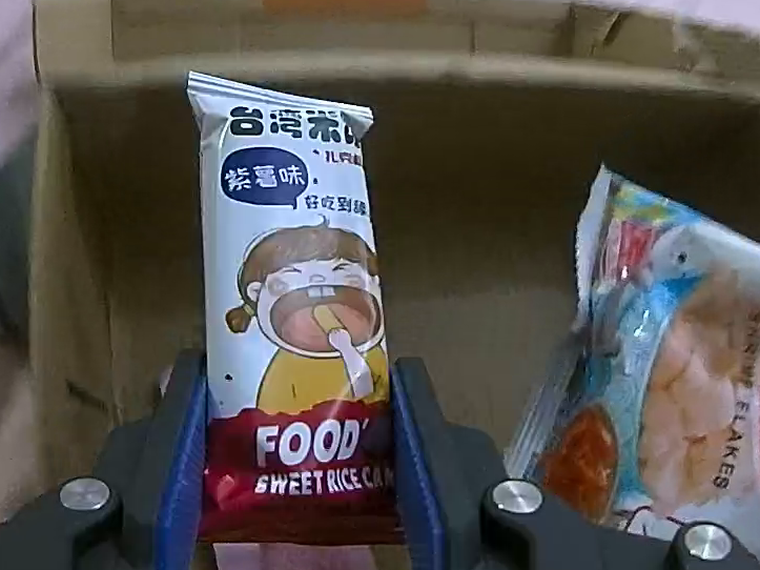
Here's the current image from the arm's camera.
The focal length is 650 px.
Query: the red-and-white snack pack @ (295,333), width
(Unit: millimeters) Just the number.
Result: 32
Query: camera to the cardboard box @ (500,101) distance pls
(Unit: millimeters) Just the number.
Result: 207
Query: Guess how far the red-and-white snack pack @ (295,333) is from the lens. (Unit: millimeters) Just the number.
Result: 111
